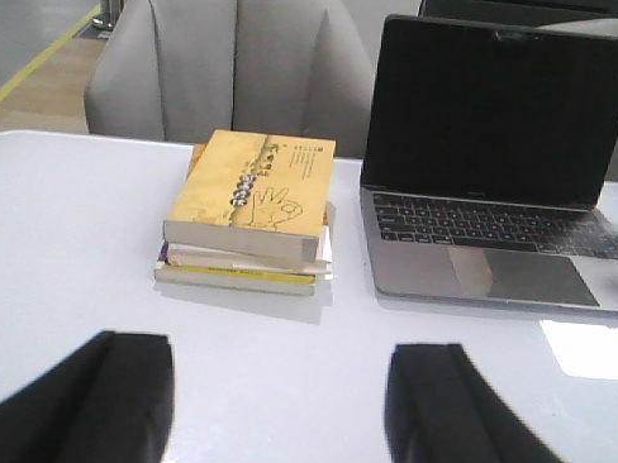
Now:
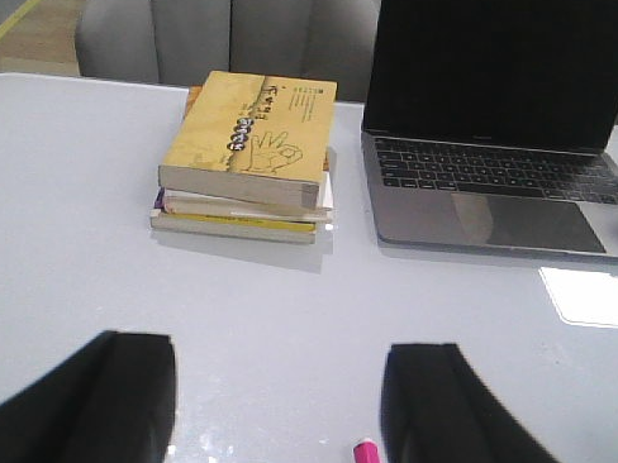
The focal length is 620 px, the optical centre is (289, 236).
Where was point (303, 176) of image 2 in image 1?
[303, 230]
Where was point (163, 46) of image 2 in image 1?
[169, 104]
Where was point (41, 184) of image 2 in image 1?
[49, 236]
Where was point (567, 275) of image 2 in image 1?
[567, 327]
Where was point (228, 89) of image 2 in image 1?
[231, 146]
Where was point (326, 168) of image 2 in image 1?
[325, 223]
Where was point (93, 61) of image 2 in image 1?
[101, 119]
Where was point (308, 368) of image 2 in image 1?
[307, 419]
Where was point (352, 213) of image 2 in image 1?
[351, 266]
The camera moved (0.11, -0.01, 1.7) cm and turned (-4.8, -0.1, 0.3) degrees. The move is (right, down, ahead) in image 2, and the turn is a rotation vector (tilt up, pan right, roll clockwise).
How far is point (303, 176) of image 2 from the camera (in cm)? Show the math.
Match in image 1: (303, 230)
Lens distortion: small
With the camera's turn undone = (303, 230) rotated by (4.8, 0.1, -0.3) degrees = (304, 178)
Disparity in y = 178 − 176 = 2 px, too small to triangulate
Estimated depth ≈ 54.6 cm
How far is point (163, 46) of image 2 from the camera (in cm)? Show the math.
Match in image 1: (169, 104)
Lens distortion: small
With the camera's turn undone = (169, 104) rotated by (4.8, 0.1, -0.3) degrees = (167, 49)
Disparity in x = 167 − 163 = 4 px, too small to triangulate
Estimated depth ≈ 101.8 cm
